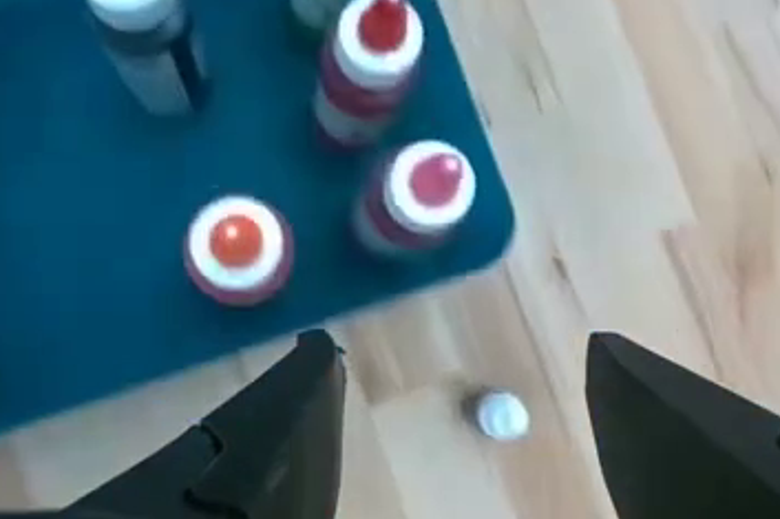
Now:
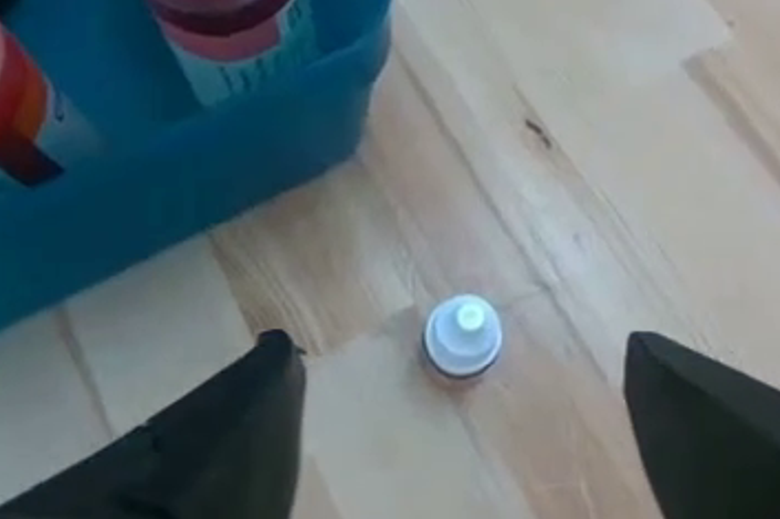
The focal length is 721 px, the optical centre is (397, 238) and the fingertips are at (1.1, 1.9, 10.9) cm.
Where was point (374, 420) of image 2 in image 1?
[430, 450]
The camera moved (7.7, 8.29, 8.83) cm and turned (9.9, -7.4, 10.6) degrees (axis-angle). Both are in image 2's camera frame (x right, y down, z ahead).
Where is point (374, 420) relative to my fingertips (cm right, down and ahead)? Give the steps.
In image 1: (430, 450)
Lens distortion: small
With the camera's turn undone = (430, 450) rotated by (-9.9, 7.4, -10.6) degrees = (584, 579)
Disparity in x = 584 - 374 = 210 px
Pixels from centre = 584 - 397 = 187 px
Depth = (focal length * move right - pixels from centre * move ahead) / disparity = (721 * 7.7 - 187 * 8.83) / 210 = (5551.7 - 1651.21) / 210 = 3900.49 / 210 = 18.6 cm
Right of the camera = (x - centre x) * depth / focal length = (374 - 397) * 18.6 / 721 = -0.6 cm
Down from the camera = (y - centre y) * depth / focal length = (420 - 238) * 18.6 / 721 = 4.7 cm
Offset = (right, down, depth) - fingertips = (-0.6, 4.7, 18.6) - (1.1, 1.9, 10.9) = (-1.7, 2.8, 7.7) cm
Is that point where the fingertips would close? no
